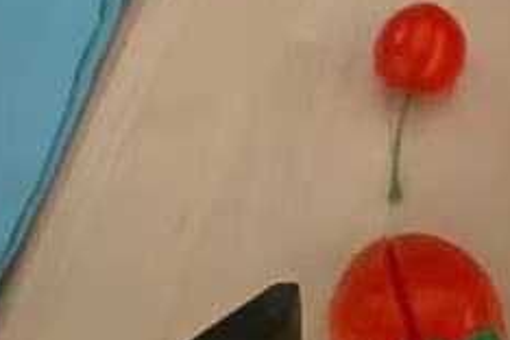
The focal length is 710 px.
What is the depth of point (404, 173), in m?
0.205
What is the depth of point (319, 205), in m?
0.204
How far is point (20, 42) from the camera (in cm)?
21.1
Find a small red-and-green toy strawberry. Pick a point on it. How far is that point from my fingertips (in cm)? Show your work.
Where the fingertips would meet: pixel (422, 320), depth ≈ 11.0 cm
Small red-and-green toy strawberry: pixel (415, 323), depth ≈ 15.8 cm
Forward = object depth − fingertip depth = 15.8 − 11.0 = 4.8 cm
Right of the fingertips ≈ 0.3 cm
Down from the fingertips ≈ 0.9 cm
Straight-line distance = √(forward² + right² + down²) = √(4.8² + 0.3² + 0.9²) = 4.9 cm
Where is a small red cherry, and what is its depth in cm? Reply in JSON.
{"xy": [419, 46], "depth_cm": 19.1}
